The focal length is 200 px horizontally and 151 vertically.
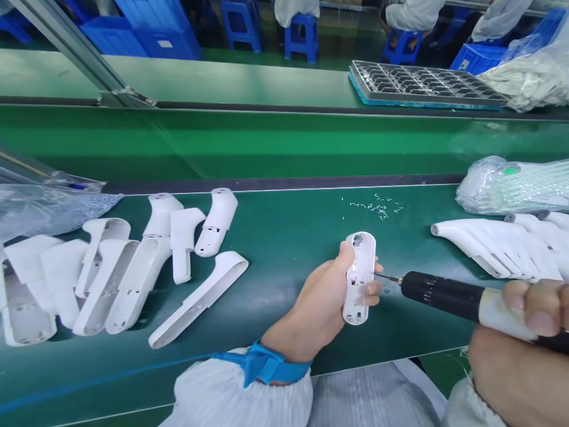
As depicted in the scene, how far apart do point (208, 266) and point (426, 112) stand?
0.819 m

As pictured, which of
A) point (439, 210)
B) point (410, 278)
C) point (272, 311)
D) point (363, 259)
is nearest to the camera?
point (410, 278)

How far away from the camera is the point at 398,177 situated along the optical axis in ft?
1.257

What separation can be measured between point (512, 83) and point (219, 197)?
98.3cm

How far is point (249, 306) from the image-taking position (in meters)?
0.286

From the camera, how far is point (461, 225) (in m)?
0.272

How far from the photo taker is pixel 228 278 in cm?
29.8

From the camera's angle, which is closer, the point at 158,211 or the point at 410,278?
the point at 410,278

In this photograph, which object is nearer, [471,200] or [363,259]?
[363,259]

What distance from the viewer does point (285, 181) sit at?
15.80 inches

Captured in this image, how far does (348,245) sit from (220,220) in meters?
0.214

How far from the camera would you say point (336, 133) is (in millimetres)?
900

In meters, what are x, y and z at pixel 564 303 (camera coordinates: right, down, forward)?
(0.156, 0.068, 0.073)

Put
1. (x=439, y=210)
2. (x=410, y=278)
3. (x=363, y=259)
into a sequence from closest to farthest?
(x=410, y=278)
(x=363, y=259)
(x=439, y=210)

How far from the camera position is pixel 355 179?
38.6 centimetres

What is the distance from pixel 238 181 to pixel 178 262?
19.8 centimetres

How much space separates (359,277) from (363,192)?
21.9 centimetres

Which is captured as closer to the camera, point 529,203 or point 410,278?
point 410,278

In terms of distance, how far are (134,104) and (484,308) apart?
0.784 meters

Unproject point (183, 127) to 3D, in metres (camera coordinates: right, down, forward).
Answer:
(-0.279, -0.334, 0.700)

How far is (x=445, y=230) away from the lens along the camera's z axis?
0.275 meters

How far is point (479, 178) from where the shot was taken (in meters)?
0.293

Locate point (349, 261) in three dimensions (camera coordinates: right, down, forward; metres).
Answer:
(0.075, 0.073, 0.220)
